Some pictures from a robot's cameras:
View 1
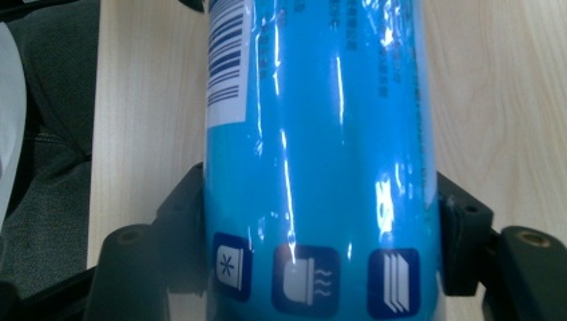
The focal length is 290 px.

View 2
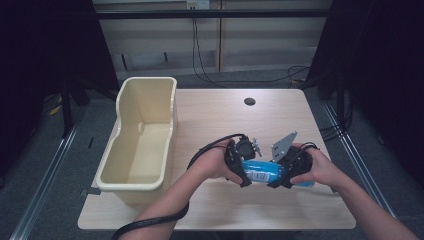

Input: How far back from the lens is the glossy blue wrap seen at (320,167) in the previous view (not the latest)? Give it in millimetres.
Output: 60 mm
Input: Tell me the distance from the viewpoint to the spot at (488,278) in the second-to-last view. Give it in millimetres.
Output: 66 mm
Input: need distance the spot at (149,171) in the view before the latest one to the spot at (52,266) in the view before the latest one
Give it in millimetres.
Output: 140 mm
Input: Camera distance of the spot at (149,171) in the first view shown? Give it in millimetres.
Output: 176 mm
